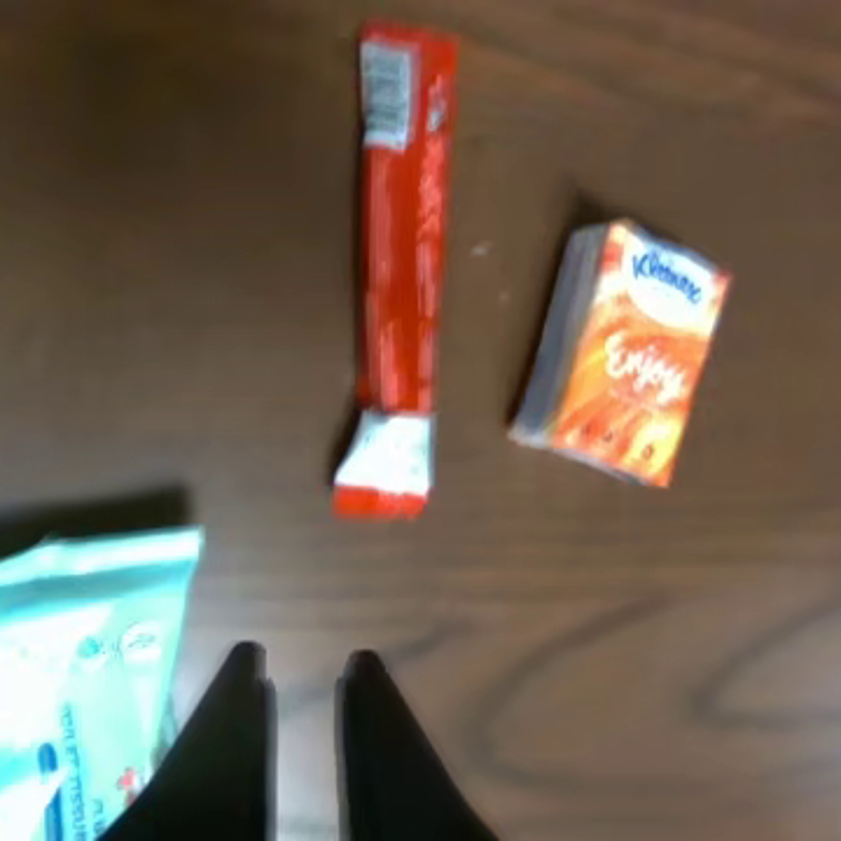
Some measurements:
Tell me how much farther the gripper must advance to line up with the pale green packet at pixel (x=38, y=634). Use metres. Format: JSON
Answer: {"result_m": 0.089}
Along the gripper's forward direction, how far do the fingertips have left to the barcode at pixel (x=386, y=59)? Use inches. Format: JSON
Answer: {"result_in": 7.6}
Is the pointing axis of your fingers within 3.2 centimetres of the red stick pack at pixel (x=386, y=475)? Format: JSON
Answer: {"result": false}
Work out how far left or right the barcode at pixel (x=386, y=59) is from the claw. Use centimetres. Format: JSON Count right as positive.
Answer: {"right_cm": 2.2}
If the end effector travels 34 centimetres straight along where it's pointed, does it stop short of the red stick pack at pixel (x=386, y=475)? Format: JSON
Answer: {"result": false}
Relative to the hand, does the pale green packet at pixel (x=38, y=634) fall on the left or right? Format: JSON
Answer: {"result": "left"}
